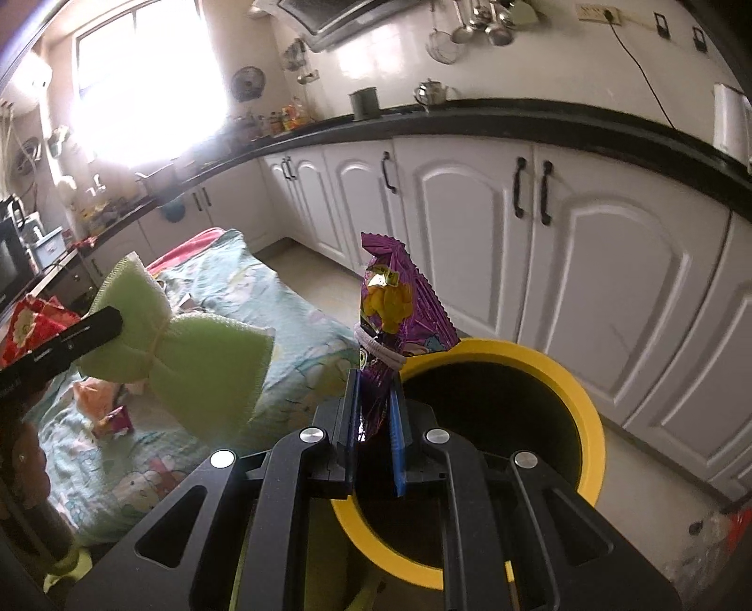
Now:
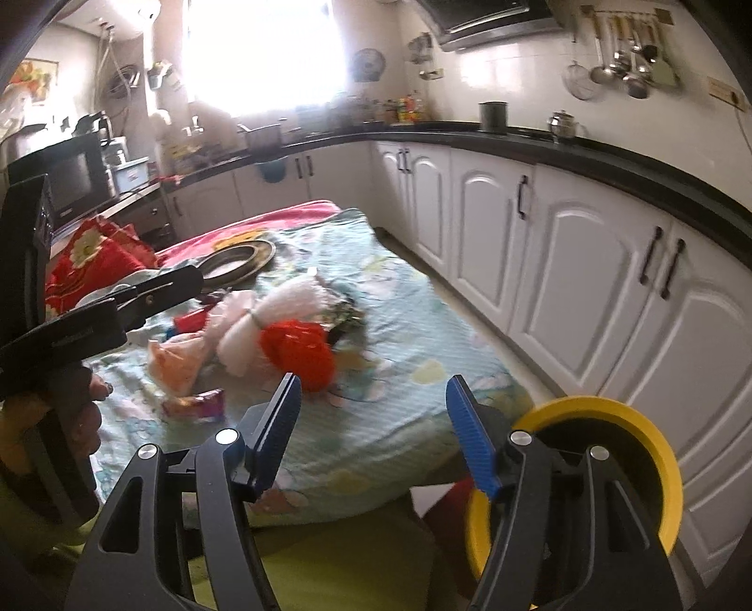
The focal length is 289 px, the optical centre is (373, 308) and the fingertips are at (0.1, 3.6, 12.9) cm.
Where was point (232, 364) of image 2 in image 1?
[131, 385]
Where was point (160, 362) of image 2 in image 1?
[84, 399]
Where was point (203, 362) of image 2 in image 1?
[115, 391]
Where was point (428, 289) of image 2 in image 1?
[275, 283]
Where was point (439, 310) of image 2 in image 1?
[282, 299]
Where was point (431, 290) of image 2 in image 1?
[278, 284]
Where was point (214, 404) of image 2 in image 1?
[121, 419]
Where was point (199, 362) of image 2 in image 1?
[112, 391]
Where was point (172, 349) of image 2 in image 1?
[90, 385]
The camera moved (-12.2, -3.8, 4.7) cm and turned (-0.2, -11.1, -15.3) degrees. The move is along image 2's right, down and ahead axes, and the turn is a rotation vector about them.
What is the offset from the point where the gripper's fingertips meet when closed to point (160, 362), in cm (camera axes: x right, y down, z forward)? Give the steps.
Same point in image 1: (84, 399)
Lens distortion: too large to triangulate
Estimated depth ≈ 23.4 cm
Right of the camera ≈ -22.0 cm
Down from the camera ≈ 5.5 cm
Offset = (right, down, depth) − fingertips = (-22.0, 5.5, 23.4) − (0.1, 3.6, 12.9) = (-22.1, 1.9, 10.5) cm
If I closed now, would that point be between the fingertips? no
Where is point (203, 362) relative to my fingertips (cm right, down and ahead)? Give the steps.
Same point in image 1: (115, 391)
Lens distortion: too large to triangulate
Estimated depth ≈ 28.2 cm
Right of the camera ≈ -19.3 cm
Down from the camera ≈ 6.0 cm
Offset = (right, down, depth) − fingertips = (-19.3, 6.0, 28.2) − (0.1, 3.6, 12.9) = (-19.4, 2.4, 15.3) cm
If I closed now, would that point be between the fingertips? no
